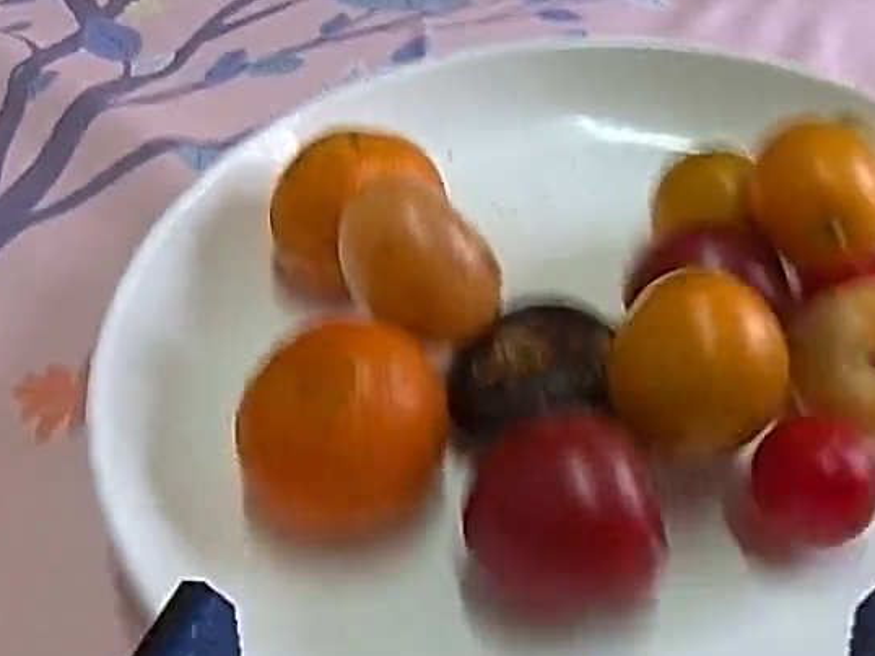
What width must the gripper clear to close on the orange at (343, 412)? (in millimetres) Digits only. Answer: 44
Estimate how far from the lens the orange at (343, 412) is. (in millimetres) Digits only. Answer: 196
